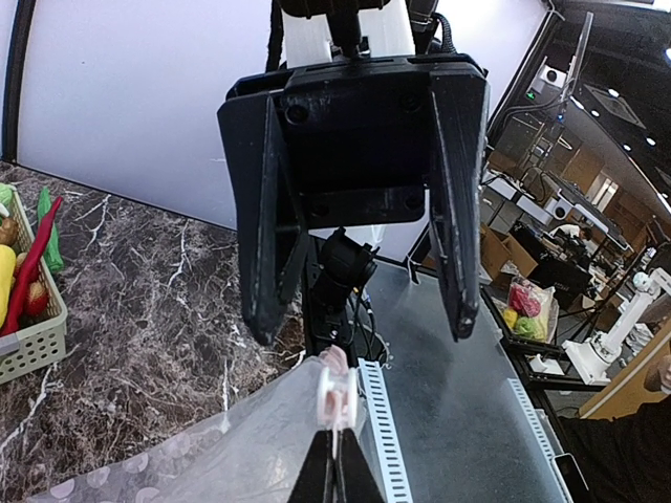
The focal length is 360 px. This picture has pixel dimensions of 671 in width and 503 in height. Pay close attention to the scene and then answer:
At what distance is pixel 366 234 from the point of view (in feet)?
1.728

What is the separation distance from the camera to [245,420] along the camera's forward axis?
1.225ft

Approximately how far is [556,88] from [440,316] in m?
0.571

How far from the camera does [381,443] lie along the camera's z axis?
1.432ft

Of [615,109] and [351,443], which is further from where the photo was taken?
[615,109]

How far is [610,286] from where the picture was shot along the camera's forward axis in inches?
136.70

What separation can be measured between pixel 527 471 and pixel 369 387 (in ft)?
1.094

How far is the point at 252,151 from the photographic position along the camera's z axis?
0.101 m

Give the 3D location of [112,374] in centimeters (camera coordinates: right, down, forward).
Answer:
(-25.2, 14.3, 35.6)

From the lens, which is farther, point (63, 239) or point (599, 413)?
point (599, 413)

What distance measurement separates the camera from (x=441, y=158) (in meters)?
0.091

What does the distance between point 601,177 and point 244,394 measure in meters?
5.164

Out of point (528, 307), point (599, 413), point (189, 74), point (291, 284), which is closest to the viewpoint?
point (291, 284)

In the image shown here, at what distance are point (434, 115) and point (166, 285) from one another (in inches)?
19.89

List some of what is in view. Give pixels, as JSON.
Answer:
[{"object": "clear dotted plastic bag", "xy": [210, 451]}]

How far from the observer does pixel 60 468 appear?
0.788ft

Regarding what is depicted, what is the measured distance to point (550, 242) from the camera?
3.280 m

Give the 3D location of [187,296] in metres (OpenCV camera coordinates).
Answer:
(-0.210, 0.065, 0.513)
